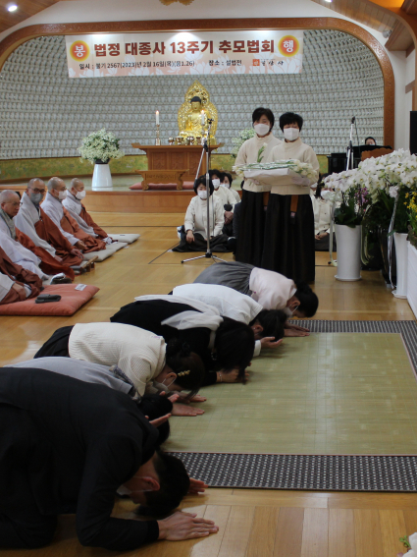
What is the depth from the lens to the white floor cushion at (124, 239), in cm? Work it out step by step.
Edges: (108, 236), (140, 236)
True span across the view ≈ 38.5 cm
Apparent span = 140 - 108 = 32 px
Focal length ≈ 740 px
Distance from the camera = focal length × true span / apparent span = 740 × 38.5 / 32 = 890.3 cm
